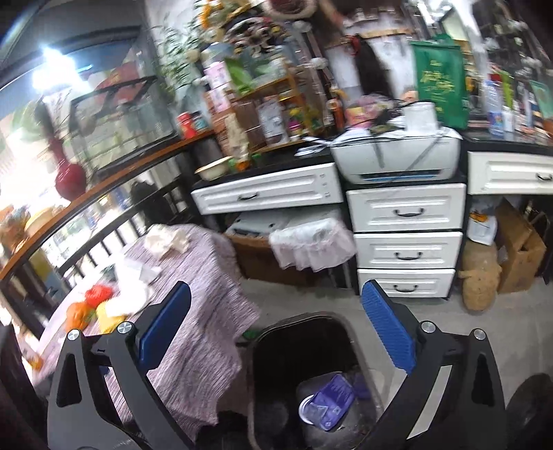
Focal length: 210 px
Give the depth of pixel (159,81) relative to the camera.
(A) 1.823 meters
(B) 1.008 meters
B
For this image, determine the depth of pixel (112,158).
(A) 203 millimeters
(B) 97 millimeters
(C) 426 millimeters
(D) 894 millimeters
D
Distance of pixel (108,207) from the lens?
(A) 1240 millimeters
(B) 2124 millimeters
A
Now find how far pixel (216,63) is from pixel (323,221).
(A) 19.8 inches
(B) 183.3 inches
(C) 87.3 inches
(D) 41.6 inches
D
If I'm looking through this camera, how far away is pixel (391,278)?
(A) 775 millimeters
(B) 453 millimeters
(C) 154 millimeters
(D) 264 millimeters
A
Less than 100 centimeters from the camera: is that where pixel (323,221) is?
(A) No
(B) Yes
B
